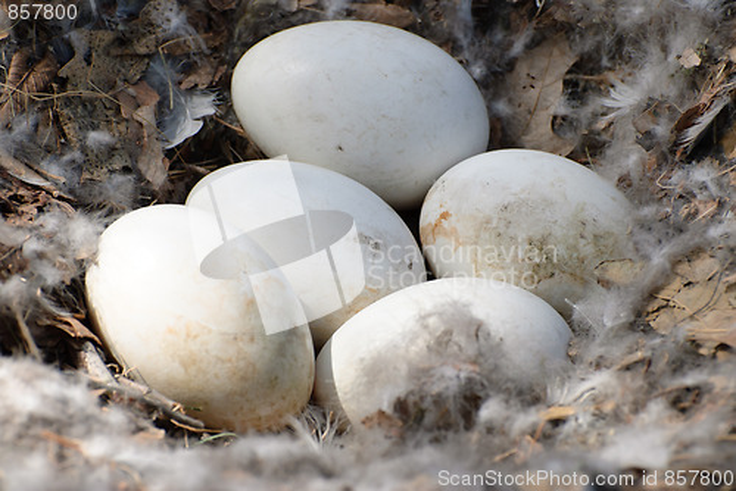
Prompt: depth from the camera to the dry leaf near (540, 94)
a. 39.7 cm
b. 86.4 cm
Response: a

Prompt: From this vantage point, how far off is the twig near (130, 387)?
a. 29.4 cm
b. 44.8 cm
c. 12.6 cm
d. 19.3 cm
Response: a

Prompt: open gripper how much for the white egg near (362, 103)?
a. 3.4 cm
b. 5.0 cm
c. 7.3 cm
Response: b

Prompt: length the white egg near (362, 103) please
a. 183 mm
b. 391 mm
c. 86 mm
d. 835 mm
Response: c

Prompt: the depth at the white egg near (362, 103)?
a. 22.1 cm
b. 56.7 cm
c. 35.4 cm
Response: c

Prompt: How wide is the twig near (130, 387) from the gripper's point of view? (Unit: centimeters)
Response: 0.5 cm

